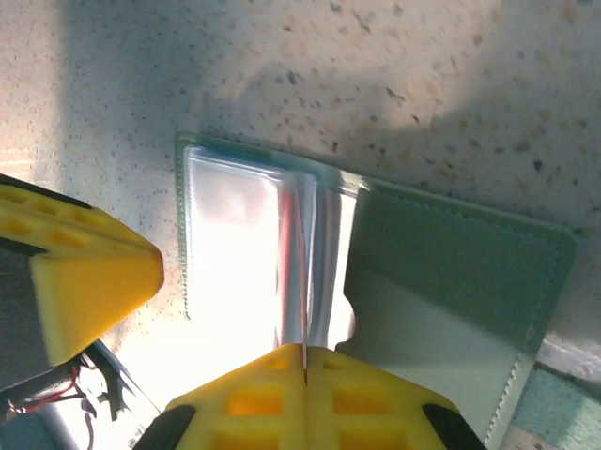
camera depth of the point at (258, 168) ... 5.4 inches
camera depth of the point at (183, 260) ... 7.8 inches
camera depth of the point at (204, 298) ... 7.7 inches
camera depth of the point at (94, 214) ... 5.1 inches
camera depth of the point at (472, 333) ... 4.2 inches
camera depth of the point at (534, 362) ... 3.9 inches
